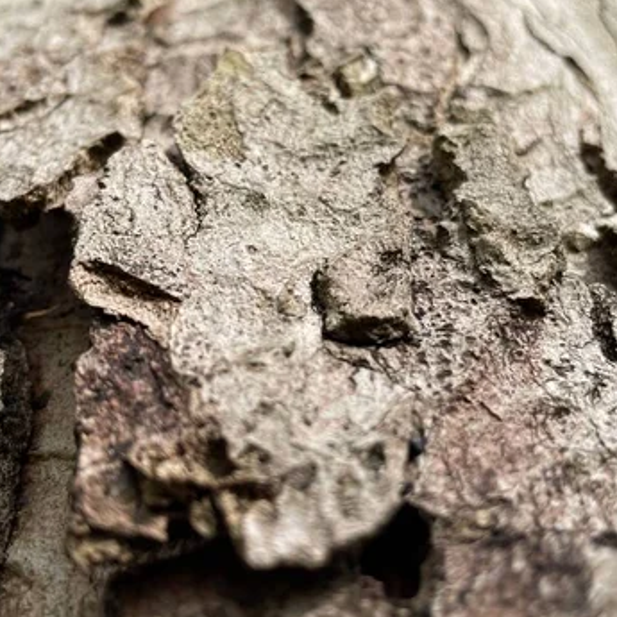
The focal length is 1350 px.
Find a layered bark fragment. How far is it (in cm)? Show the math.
Pixel: (242, 326)
Edge pixels: (242, 555), (253, 65)
Apparent span = √((253 - 242)² + (555 - 65)²) = 490 px
Physical span ≈ 5.0 cm
Distance = focal length · physical span / apparent span = 1350 · 5.0 / 490 = 13.8 cm
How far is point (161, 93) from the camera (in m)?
0.170
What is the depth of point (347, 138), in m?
0.158
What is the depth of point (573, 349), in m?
0.142
